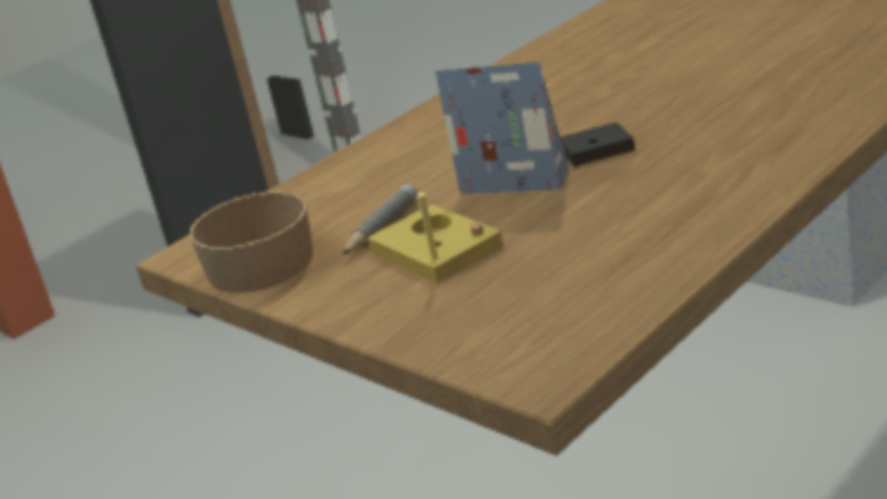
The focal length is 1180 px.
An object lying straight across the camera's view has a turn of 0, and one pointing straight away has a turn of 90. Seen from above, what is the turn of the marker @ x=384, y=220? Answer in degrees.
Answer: 61°.
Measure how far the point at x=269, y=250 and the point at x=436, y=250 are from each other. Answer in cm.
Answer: 15.1 centimetres.
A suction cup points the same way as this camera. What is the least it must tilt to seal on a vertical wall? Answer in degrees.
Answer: 27°.
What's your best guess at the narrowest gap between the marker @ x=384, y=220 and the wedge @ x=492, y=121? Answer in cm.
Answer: 4.0 centimetres.
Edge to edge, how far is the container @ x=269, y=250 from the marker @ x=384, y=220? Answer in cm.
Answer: 3.4 centimetres.
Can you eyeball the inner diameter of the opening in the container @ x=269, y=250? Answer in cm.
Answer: 10.5 centimetres.
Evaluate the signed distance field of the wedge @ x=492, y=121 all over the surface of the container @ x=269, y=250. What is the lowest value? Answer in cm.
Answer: 15.2 centimetres.
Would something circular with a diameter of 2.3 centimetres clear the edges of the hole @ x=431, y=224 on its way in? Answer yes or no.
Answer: Yes.
